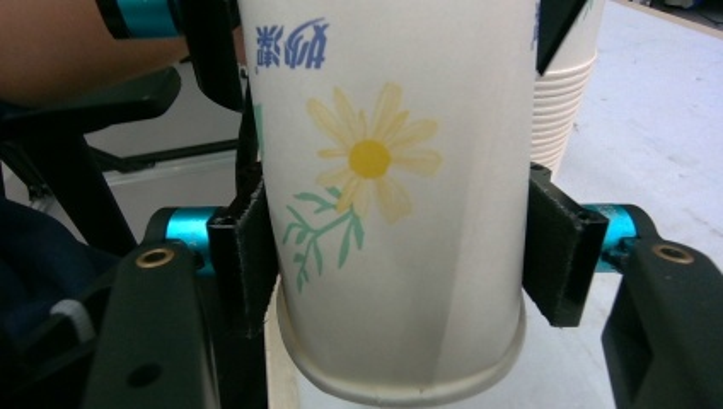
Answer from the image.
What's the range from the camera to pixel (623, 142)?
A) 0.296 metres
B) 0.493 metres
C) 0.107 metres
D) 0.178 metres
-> A
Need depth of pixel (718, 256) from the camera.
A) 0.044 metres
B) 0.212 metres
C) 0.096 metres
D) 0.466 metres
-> B
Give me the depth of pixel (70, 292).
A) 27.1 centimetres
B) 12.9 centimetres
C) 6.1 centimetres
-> A
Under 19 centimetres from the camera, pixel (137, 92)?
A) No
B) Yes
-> A
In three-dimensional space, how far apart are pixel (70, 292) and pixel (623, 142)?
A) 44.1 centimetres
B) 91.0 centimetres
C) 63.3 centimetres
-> A
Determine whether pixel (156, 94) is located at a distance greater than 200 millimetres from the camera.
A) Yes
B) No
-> A
